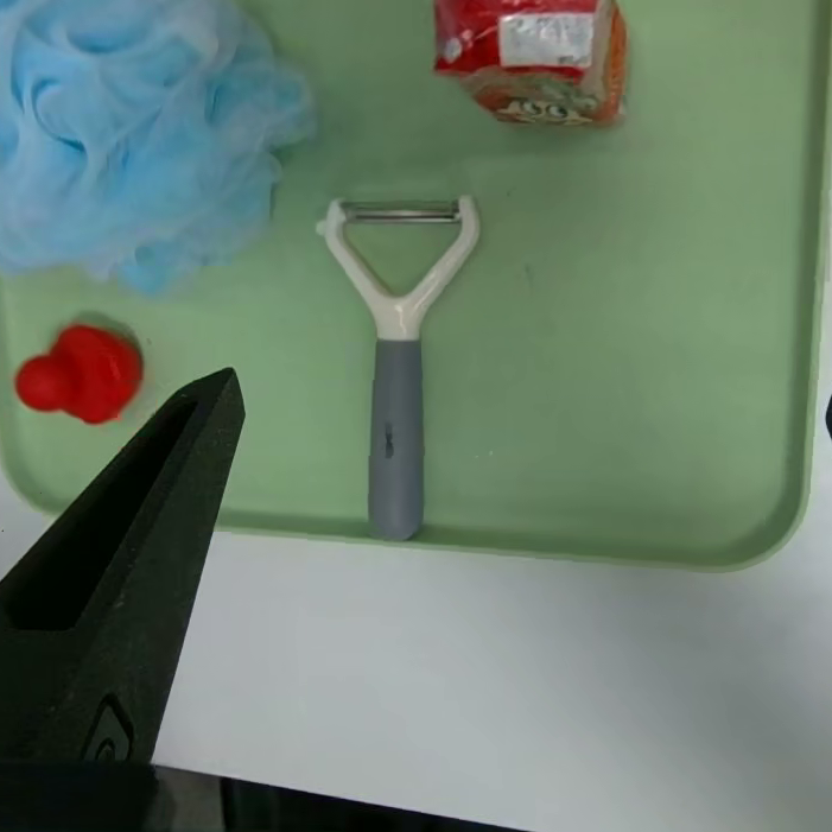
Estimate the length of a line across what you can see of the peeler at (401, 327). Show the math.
Physical size ≈ 14.0 cm
Edge pixels: (398, 203), (407, 539)
Apparent size = √((407 − 398)² + (539 − 203)²) = 336 px
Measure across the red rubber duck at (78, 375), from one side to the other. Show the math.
Physical size ≈ 4.2 cm
Edge pixels: (69, 414), (91, 327)
Apparent size = √((91 − 69)² + (414 − 327)²) = 90 px
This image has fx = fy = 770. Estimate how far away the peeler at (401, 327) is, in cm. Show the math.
Distance from the camera = focal length × physical size / apparent size = 770 × 14.0 / 336 = 32.1 cm
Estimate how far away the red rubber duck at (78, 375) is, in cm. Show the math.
Distance from the camera = focal length × physical size / apparent size = 770 × 4.2 / 90 = 35.9 cm
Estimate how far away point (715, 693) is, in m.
0.323
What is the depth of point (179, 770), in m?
0.414
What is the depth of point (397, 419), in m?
0.317
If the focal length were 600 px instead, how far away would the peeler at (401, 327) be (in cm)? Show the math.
Distance from the camera = focal length × physical size / apparent size = 600 × 14.0 / 336 = 25.0 cm
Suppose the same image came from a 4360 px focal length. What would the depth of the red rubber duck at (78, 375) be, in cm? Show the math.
Distance from the camera = focal length × physical size / apparent size = 4360 × 4.2 / 90 = 203.5 cm
